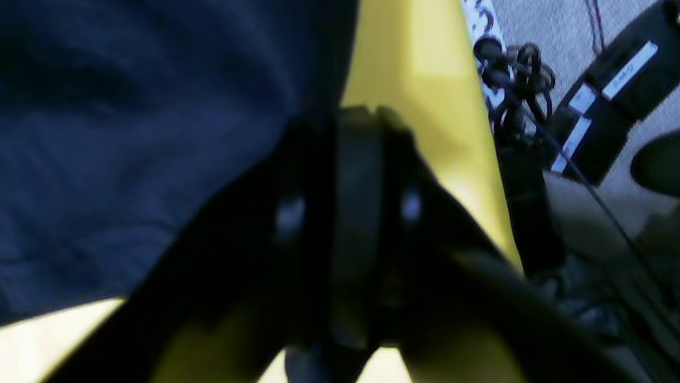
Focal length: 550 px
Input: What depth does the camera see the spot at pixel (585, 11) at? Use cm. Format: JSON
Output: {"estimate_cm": 85.8}
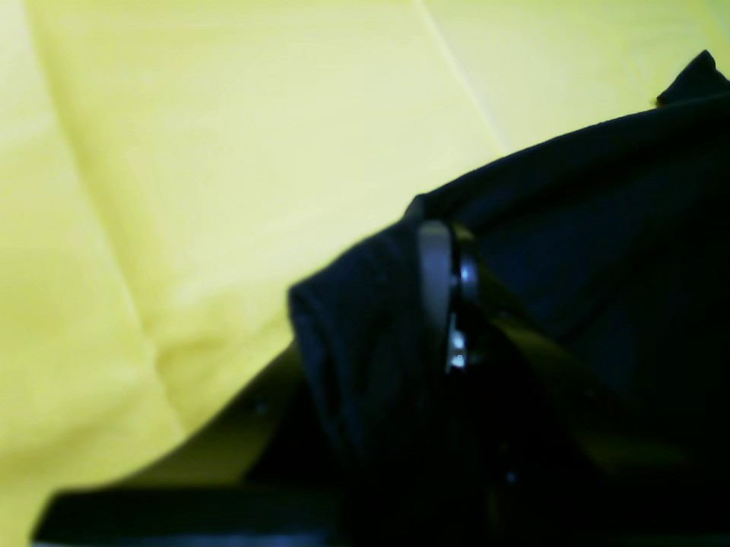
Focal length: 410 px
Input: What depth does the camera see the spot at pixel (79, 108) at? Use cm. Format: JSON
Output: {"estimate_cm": 19.1}
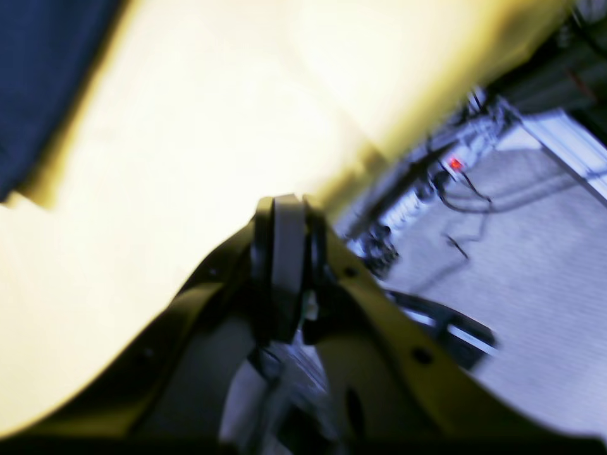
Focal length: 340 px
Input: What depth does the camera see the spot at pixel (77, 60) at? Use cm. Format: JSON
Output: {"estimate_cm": 15.4}
